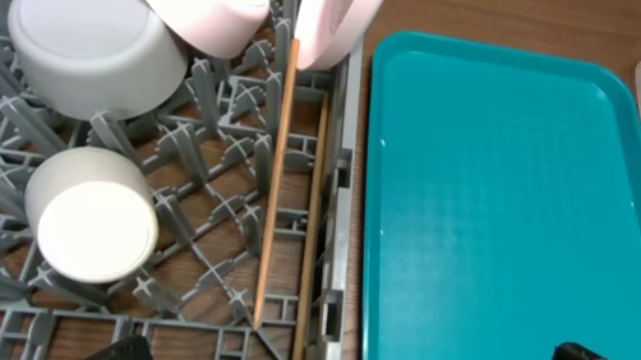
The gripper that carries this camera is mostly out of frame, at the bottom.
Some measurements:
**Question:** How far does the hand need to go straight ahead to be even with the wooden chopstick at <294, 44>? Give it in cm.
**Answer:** 29 cm.

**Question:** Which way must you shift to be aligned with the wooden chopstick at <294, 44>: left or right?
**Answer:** Left.

